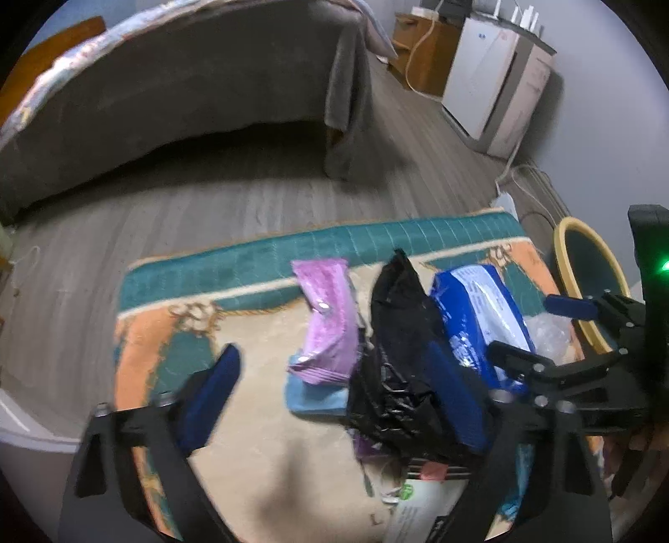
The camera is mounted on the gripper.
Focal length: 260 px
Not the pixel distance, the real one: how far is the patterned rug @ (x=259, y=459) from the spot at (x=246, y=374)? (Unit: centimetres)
7.1
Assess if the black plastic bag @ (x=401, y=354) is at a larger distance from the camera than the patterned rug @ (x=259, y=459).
no
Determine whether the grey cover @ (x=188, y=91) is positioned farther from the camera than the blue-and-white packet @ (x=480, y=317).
yes
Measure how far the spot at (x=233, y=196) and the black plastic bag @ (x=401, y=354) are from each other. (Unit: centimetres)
60.2
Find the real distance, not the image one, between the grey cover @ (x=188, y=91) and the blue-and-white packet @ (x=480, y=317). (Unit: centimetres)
71.3
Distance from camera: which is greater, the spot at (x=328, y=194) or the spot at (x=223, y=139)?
spot at (x=223, y=139)
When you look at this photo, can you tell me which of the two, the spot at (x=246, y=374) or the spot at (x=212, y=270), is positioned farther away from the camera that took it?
spot at (x=212, y=270)
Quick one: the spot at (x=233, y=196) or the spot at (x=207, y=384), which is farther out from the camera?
spot at (x=233, y=196)
